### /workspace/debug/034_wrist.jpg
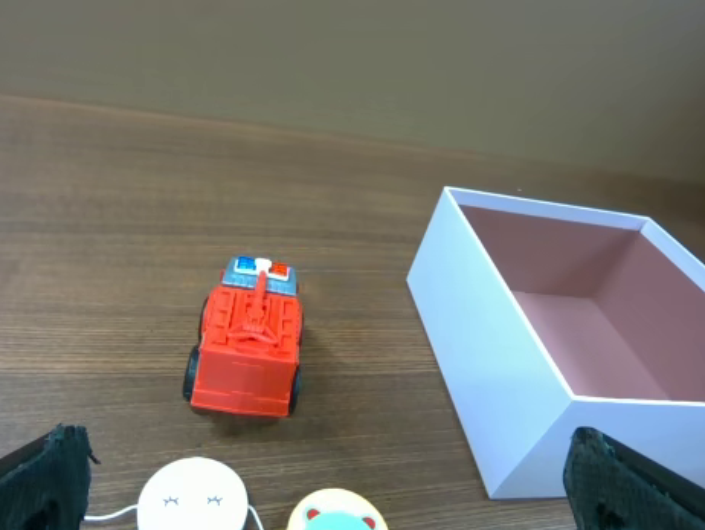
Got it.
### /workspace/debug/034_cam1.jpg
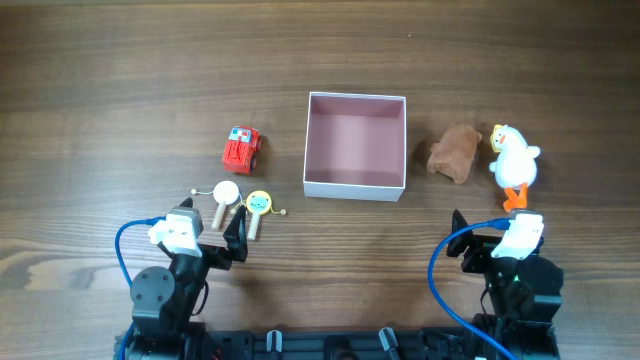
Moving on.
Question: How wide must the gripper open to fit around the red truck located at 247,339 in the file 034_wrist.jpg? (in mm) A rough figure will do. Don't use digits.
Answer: Forty-nine millimetres

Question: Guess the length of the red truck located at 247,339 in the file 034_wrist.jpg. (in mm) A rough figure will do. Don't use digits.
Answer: Eighty-four millimetres

